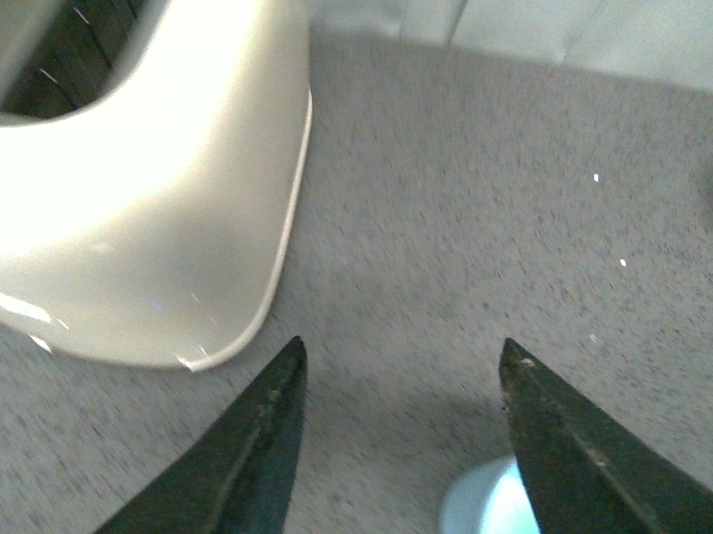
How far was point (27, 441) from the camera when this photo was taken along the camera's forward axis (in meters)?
0.214

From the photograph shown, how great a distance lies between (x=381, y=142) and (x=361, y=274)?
0.105 m

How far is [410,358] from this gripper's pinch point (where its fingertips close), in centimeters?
15.8

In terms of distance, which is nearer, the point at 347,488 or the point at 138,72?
the point at 138,72

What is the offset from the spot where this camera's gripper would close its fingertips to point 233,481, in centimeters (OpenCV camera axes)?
(-2.7, 1.1, -4.0)

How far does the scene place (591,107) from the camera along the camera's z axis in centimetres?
36.3

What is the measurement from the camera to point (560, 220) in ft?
1.021

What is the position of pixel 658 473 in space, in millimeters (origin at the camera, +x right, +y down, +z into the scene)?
(44, 29, 64)

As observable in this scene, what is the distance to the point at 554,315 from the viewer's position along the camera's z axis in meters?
0.279

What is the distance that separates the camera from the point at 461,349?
26.2 centimetres

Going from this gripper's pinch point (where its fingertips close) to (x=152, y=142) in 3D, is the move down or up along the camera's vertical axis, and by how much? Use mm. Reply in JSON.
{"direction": "up", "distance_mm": 50}

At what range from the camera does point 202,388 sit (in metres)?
0.234

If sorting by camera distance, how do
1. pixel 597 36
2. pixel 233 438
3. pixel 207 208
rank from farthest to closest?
pixel 597 36
pixel 207 208
pixel 233 438

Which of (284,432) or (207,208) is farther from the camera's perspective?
(207,208)

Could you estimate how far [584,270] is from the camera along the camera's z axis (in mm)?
296

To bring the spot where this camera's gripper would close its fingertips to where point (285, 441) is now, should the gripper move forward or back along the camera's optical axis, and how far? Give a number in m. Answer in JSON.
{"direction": "back", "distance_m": 0.018}

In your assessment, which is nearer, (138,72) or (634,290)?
(138,72)

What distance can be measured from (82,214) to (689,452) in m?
0.320

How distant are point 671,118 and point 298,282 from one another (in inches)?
13.56

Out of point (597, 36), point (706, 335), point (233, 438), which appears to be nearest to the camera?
point (233, 438)

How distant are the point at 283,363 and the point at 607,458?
0.191ft

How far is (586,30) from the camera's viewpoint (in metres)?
0.346

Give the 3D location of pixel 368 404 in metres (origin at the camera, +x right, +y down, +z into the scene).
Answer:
(0.007, 0.071, 0.243)

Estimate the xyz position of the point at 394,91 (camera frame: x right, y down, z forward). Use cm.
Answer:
(3.0, -14.0, 34.1)

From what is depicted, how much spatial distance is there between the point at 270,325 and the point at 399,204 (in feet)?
0.386

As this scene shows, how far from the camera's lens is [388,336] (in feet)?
0.852

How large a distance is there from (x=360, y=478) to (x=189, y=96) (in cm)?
19.4
